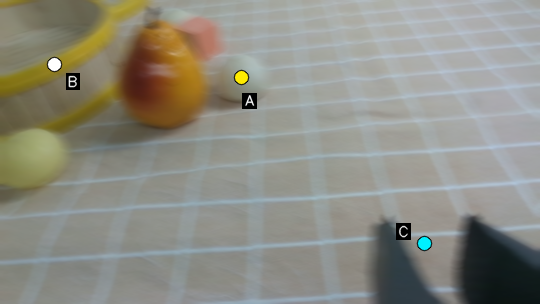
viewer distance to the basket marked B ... 33.3 centimetres
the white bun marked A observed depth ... 35.7 centimetres
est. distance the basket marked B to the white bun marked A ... 16.1 centimetres
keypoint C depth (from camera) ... 24.0 centimetres
